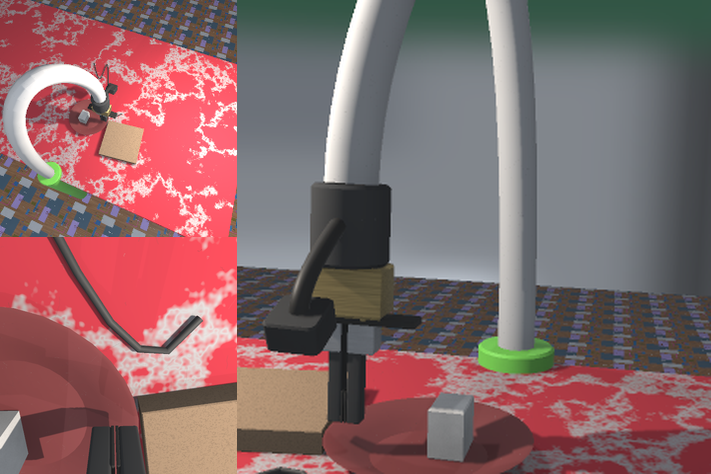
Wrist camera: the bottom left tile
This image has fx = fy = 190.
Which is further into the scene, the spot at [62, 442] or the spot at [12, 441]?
The spot at [62, 442]
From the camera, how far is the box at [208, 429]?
5.1 inches
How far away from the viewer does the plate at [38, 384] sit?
5.1 inches
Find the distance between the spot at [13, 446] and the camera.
5.0 inches
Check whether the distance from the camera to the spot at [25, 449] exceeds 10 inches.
Nope
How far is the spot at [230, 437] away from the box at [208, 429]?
0.7 inches
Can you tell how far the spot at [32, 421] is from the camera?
5.6 inches
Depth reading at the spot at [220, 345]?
5.2 inches
